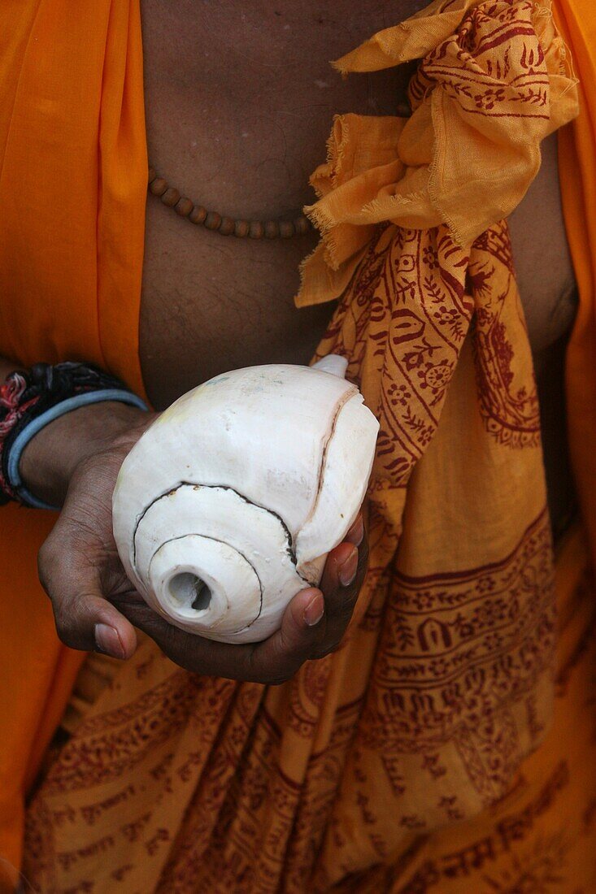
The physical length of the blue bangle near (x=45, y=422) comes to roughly 68 mm.
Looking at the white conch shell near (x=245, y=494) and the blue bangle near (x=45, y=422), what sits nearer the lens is the white conch shell.
